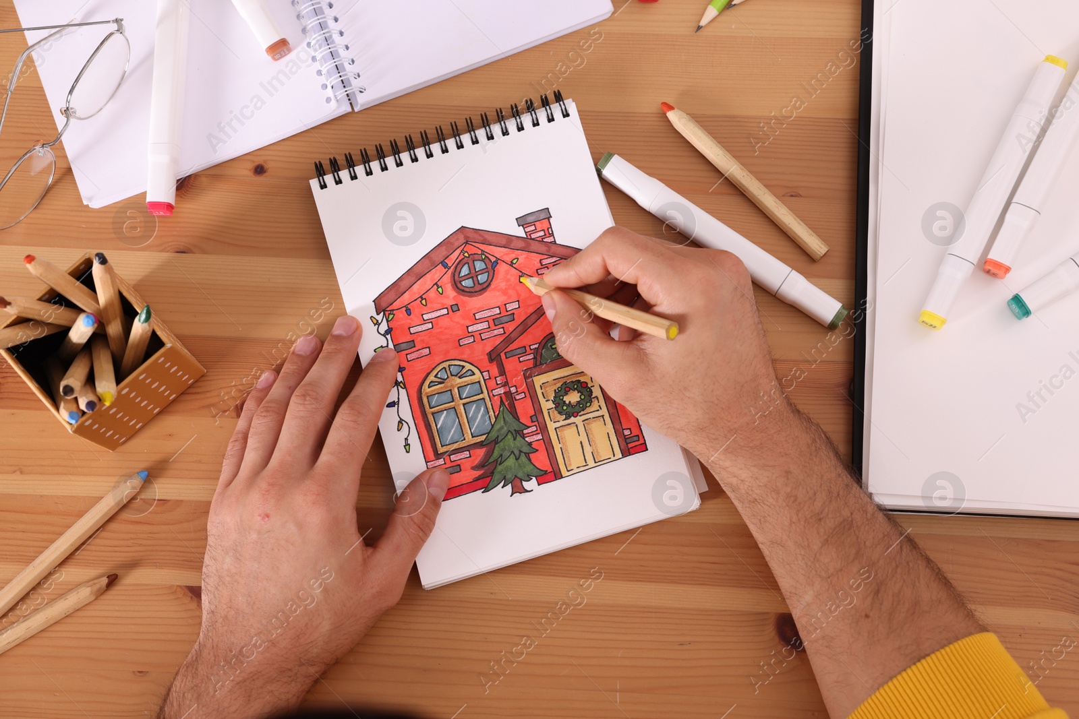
Of the white sketchbook page at (x=493, y=206) and the yellow colored pencil at (x=611, y=309), the shallower in depth is the yellow colored pencil.
Along the camera's viewing axis, the colored pencil at (x=747, y=182) is 38.6 centimetres out.
Measured from the camera, the white marker at (x=994, y=191) is 38.0 centimetres away.
The segment joining the spiral notebook at (x=492, y=339) and the white marker at (x=994, y=191) has a length of 26.1 centimetres.
The depth of the point at (x=653, y=578) is 37.0 centimetres.
The depth at the notebook wire spiral at (x=442, y=140) is 39.2 centimetres.
Seen from the camera, the spiral notebook at (x=492, y=339) lies at a depth of 37.9 centimetres.
A string stretched from the white sketchbook page at (x=493, y=206) to the colored pencil at (x=747, y=182) would measure 12.9 centimetres.
